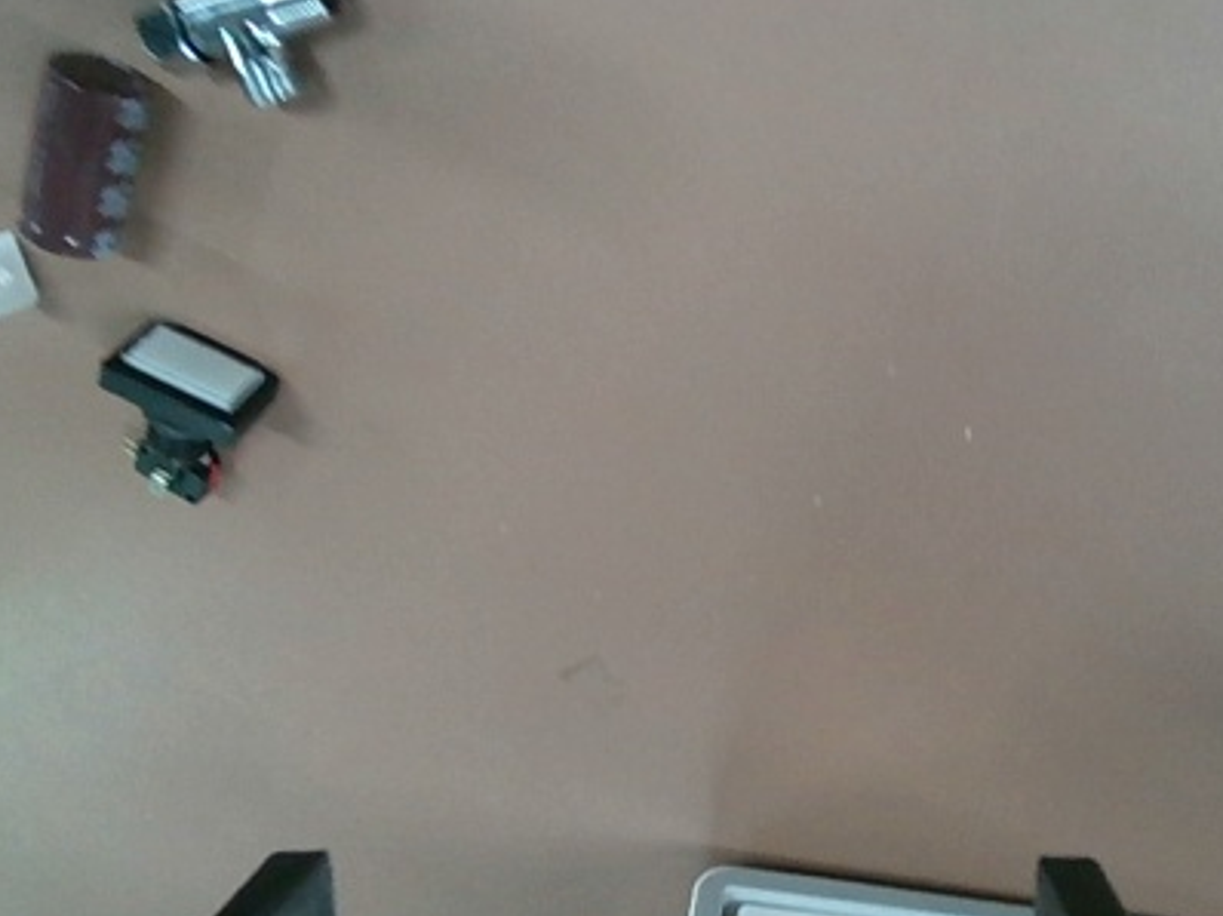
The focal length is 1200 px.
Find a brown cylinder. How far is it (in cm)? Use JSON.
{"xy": [90, 127], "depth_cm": 37.3}
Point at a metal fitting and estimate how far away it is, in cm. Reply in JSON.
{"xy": [235, 26], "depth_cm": 35.9}
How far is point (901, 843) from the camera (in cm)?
50.7
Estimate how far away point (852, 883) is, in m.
0.517
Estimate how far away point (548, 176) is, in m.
0.390
